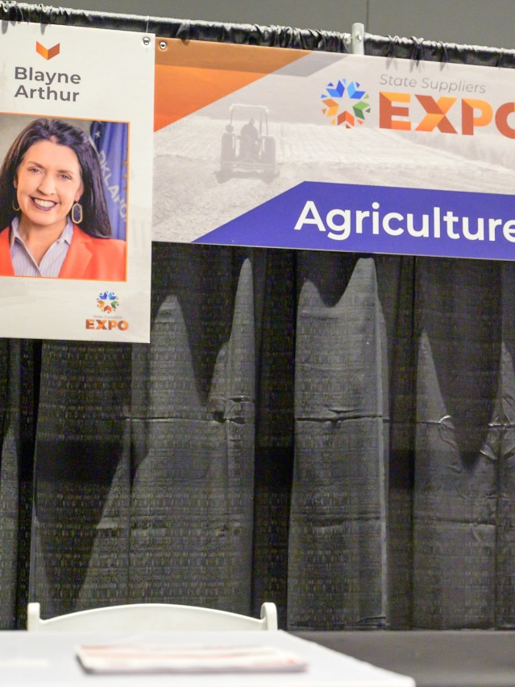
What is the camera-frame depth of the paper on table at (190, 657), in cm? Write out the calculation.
Opposite edges: (77, 659), (302, 659)
Actual size parallel to the image plane ≈ 19.9 cm
Apparent size = 302 - 77 = 225 px
Focal length ≈ 1100 px
Depth = focal length * actual size / apparent size = 1100 * 19.9 / 225 = 97.3 cm
